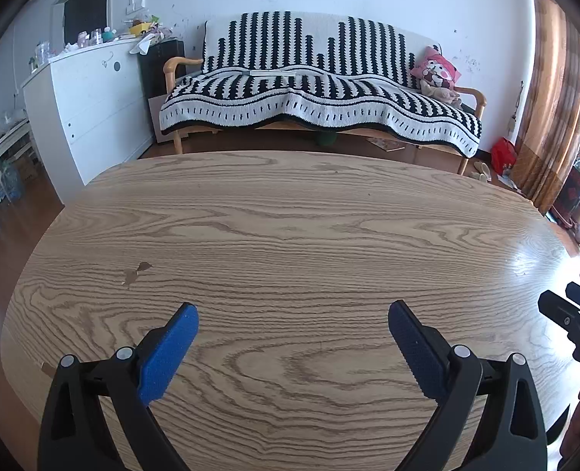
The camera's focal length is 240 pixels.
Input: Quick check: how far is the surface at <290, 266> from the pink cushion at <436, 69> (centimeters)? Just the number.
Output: 158.6
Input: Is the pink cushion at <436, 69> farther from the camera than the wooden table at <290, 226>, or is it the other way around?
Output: pink cushion
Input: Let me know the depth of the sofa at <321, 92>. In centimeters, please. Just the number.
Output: 86.1
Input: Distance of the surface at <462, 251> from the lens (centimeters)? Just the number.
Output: 26.6
